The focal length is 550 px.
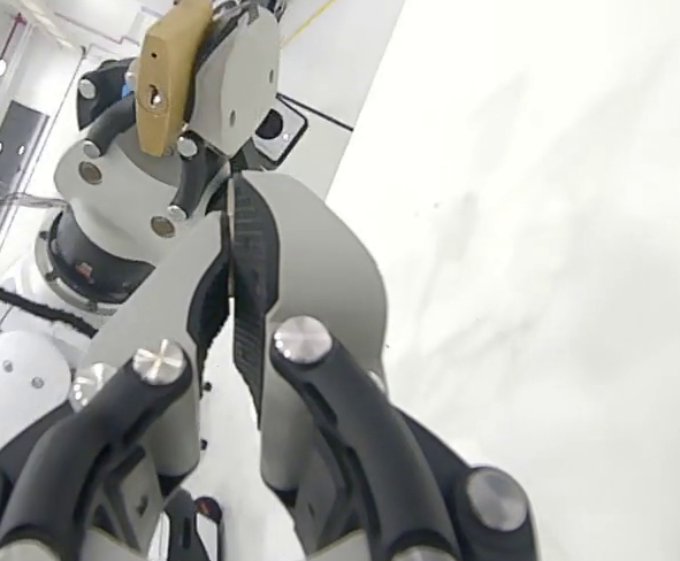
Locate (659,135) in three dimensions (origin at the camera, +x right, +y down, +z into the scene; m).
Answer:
(0.125, -0.058, 0.239)

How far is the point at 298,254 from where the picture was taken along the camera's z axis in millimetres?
100

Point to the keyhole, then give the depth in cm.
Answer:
(152, 93), 16.1 cm

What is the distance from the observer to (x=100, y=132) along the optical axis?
0.656 feet

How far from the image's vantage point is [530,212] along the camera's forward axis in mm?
294

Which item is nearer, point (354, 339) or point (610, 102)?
point (354, 339)

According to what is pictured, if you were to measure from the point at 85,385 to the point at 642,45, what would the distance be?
27.7 centimetres

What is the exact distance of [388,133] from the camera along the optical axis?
492mm

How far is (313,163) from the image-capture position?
7.626 feet

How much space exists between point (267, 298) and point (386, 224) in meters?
0.345

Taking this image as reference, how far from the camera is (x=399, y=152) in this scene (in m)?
0.457

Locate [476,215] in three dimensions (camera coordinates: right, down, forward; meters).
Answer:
(0.078, -0.038, 0.335)

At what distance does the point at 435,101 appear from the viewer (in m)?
0.426

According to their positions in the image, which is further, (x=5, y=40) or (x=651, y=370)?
(x=5, y=40)

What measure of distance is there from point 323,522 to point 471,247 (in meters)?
0.261

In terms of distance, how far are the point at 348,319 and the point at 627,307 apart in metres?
0.166

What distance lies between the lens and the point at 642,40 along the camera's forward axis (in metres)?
0.261

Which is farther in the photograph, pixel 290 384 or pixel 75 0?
pixel 75 0
